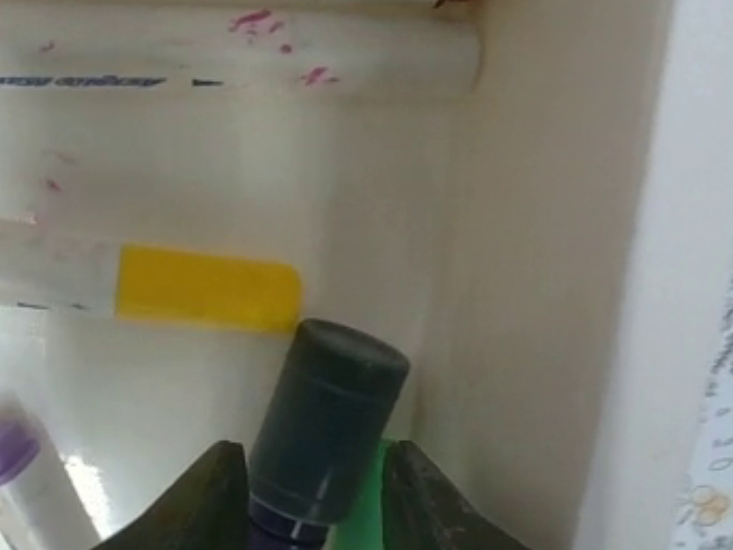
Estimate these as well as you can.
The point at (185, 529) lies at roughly 10.0 cm from the camera.
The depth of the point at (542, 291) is 12.7 cm.
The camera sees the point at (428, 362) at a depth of 17.0 cm.
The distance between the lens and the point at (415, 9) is 15.3 cm.
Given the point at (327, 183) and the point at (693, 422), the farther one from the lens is the point at (327, 183).
